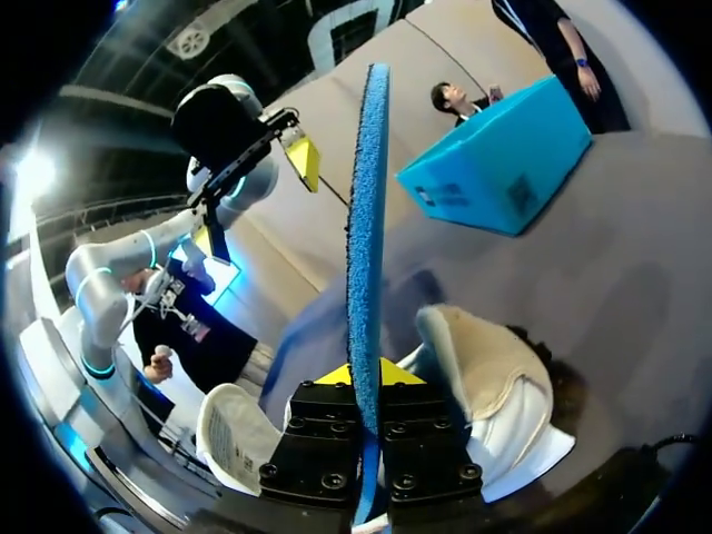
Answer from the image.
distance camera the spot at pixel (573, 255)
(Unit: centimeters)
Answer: Looks like 17.0 centimeters.
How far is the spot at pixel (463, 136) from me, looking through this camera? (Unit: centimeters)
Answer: It's about 54.4 centimeters away.
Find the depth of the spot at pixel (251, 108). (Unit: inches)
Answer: 8.4 inches.
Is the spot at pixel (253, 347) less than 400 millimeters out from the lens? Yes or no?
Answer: no
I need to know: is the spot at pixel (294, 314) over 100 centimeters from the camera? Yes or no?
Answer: yes
